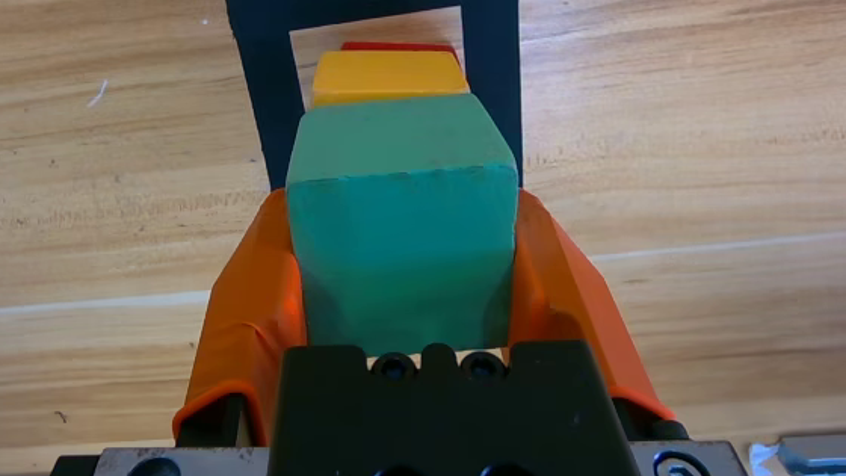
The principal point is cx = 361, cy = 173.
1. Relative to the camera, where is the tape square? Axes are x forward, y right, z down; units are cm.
22.2, -3.6, -4.1
